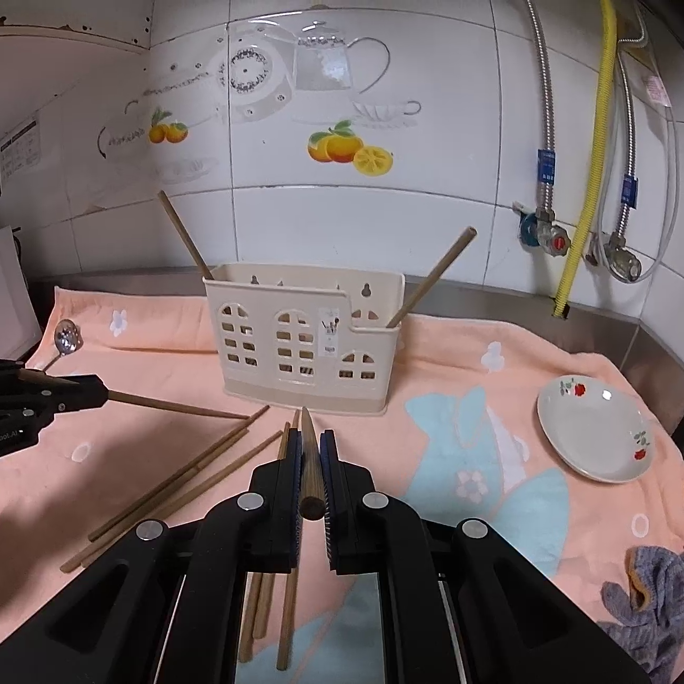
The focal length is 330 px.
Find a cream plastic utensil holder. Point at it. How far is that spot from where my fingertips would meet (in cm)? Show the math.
Where the fingertips would meet: pixel (308, 447), depth ≈ 12.9 cm
Cream plastic utensil holder: pixel (302, 348), depth ≈ 31.1 cm
Ahead = object depth − fingertip depth = 31.1 − 12.9 = 18.2 cm
Right of the fingertips ≈ -0.4 cm
Down from the fingertips ≈ -4.6 cm
Straight-line distance = √(ahead² + right² + down²) = √(18.2² + (-0.4)² + (-4.6)²) = 18.8 cm
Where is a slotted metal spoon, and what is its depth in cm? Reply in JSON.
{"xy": [66, 340], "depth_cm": 45.7}
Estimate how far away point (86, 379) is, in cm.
19.0
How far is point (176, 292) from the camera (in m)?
0.43
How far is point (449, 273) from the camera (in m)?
0.37
